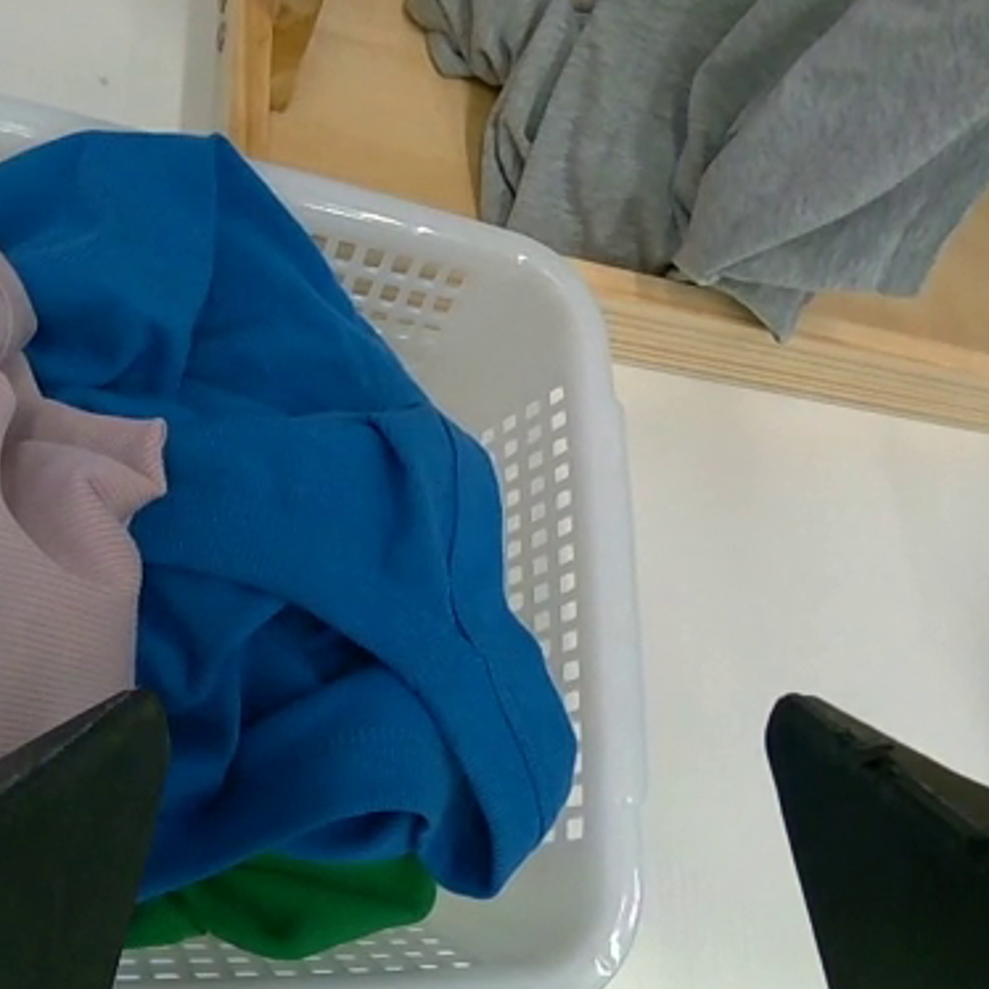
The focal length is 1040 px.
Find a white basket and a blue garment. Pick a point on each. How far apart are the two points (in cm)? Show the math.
White basket: at (596, 485), depth: about 35.7 cm
Blue garment: at (300, 514), depth: about 28.0 cm
Offset in the image plane: about 9.0 cm
Depth offset = 35.7 - 28.0 = 7.7 cm
Straight-line distance = sqrt(offset in the image plane^2 + depth offset^2) = sqrt(9.0^2 + 7.7^2) = 11.8 cm
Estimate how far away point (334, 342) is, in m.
0.345
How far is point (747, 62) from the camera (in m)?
0.410
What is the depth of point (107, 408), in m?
0.289
